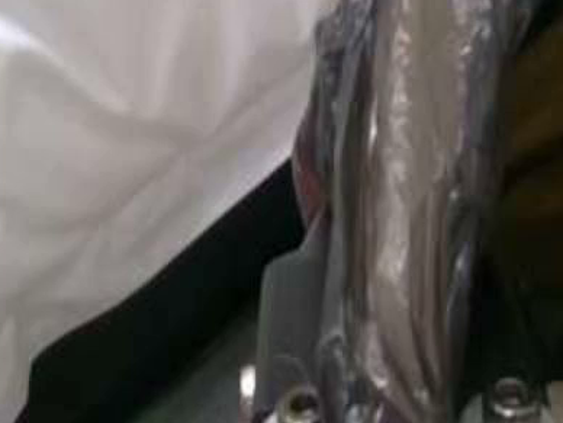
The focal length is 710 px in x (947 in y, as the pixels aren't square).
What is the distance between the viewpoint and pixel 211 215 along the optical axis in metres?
0.352

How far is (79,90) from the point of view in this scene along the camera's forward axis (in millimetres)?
275

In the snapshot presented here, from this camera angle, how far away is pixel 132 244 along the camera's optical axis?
0.329 metres

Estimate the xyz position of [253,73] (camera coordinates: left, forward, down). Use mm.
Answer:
(13, 316, -46)

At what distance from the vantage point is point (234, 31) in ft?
0.994

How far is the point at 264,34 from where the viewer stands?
1.019 feet

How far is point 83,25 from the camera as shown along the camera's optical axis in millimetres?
269

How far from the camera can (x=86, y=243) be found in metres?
0.310

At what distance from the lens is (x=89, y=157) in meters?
0.287

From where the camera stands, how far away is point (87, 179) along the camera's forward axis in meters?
0.292
